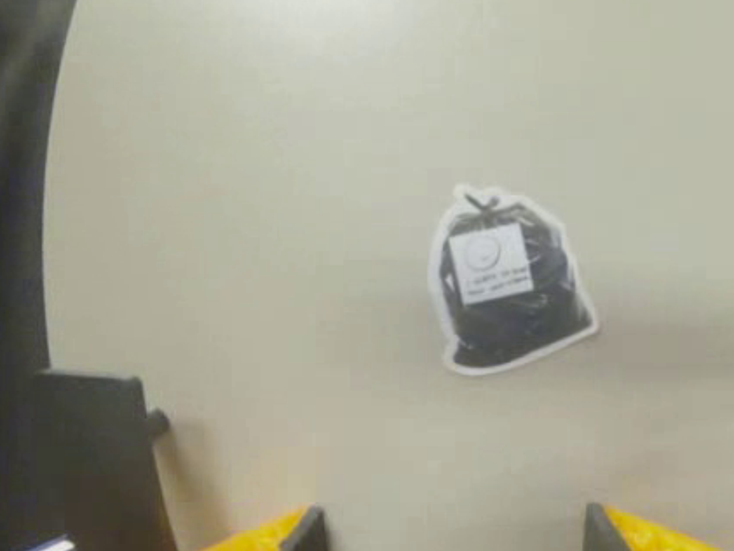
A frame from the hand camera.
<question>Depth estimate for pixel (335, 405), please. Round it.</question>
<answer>15 cm</answer>
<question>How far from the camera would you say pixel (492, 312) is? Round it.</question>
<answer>15 cm</answer>
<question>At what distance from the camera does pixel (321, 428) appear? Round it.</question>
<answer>15 cm</answer>
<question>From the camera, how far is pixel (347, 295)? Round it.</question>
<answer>16 cm</answer>
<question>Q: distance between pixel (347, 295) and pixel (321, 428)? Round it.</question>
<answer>4 cm</answer>
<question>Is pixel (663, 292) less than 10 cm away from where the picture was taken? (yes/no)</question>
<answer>no</answer>
